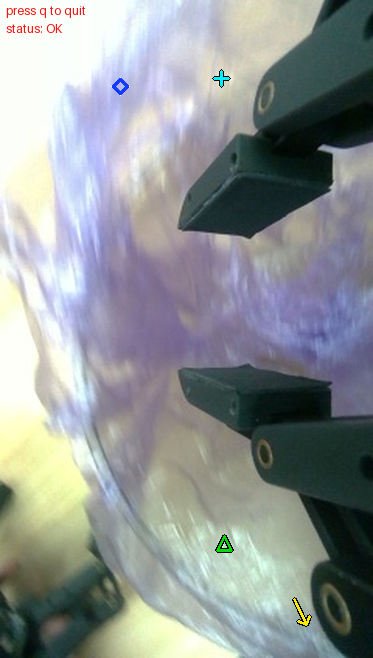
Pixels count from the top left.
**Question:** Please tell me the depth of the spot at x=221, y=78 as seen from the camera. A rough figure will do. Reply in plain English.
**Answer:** It's 24 centimetres away.

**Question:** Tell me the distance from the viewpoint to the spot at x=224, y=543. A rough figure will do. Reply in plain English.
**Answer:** It's about 24 centimetres away.

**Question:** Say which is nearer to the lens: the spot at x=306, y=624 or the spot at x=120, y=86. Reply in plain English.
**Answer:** Closer: the spot at x=306, y=624

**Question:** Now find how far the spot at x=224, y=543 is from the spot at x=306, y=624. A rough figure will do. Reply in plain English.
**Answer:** Around 7 centimetres.

